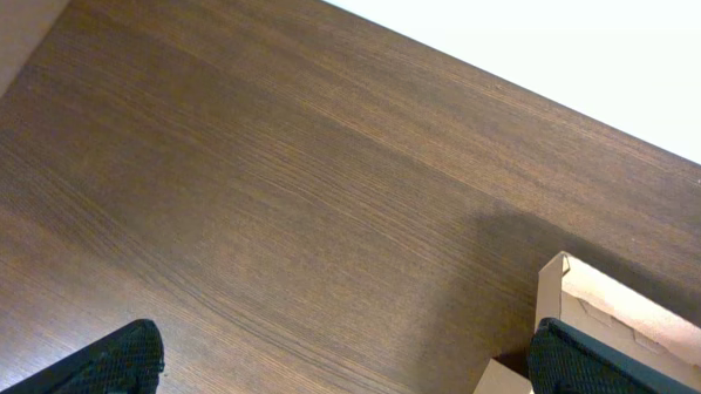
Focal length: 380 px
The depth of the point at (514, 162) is 47 cm.
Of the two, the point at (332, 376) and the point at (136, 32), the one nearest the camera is the point at (332, 376).
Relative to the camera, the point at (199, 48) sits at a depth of 51 cm.
